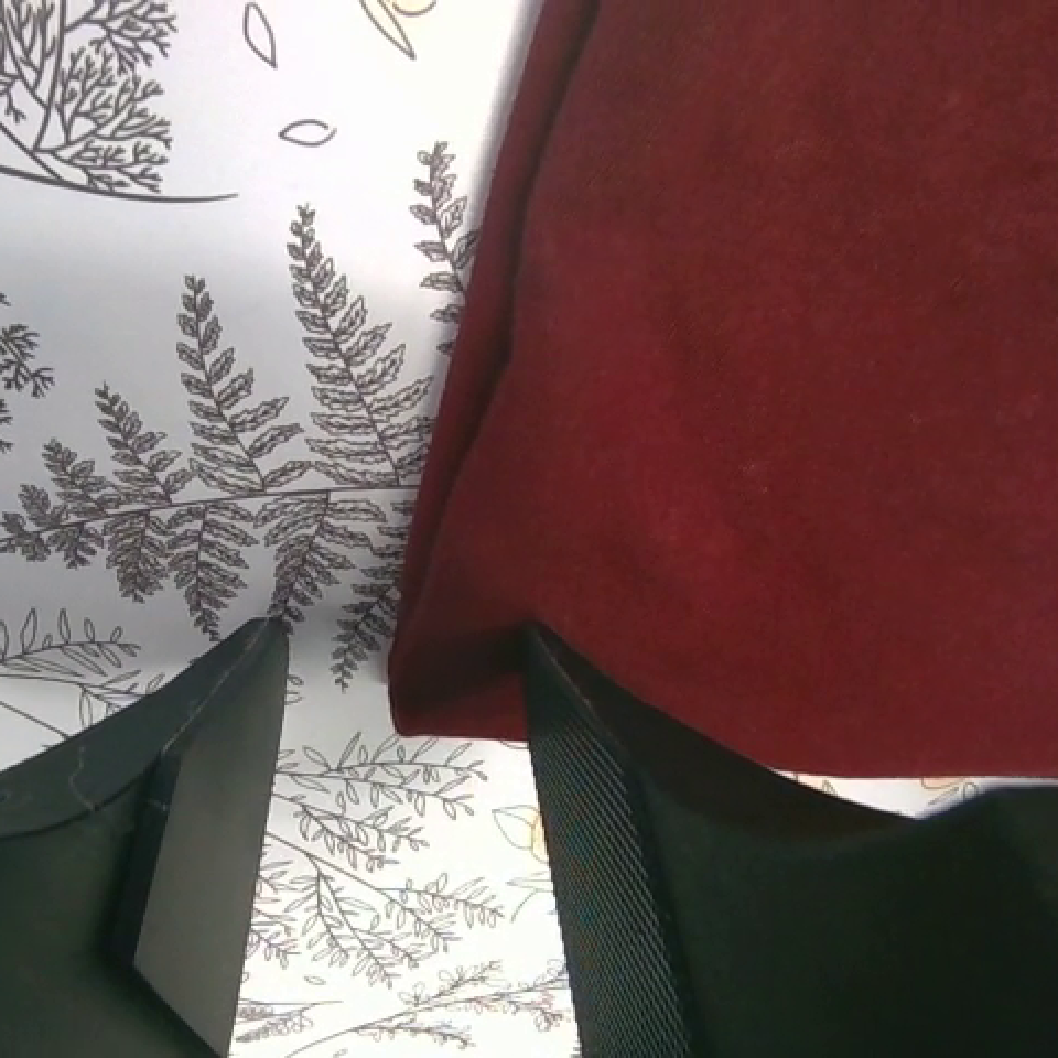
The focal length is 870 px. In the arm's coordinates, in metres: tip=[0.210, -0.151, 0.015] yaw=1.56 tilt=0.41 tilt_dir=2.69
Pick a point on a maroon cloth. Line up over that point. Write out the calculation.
Maroon cloth: at (781, 435)
Going straight down, the gripper lands at: (395, 640)
Error right in the image ≈ 0.063 m
Error up in the image ≈ 0.036 m
Image right, in the arm's axes = (cos(yaw), sin(yaw)) = (cos(1.56), sin(1.56)) = (0.011, 1.000)
Image up, in the arm's axes = (-sin(yaw), cos(yaw)) = (-1.000, 0.011)
Move = error right × image right + error up × image up = 0.063 × (0.011, 1.000) + 0.036 × (-1.000, 0.011) = (-0.035, 0.063) m
Goal = tip + move = (0.210, -0.151) + (-0.035, 0.063) = (0.175, -0.088) m
Length of the move = √((-0.035)² + 0.063²) = 0.072 m
Lined up before moving (within 0.02 m)? 0.072 ≥ 0.02, so no
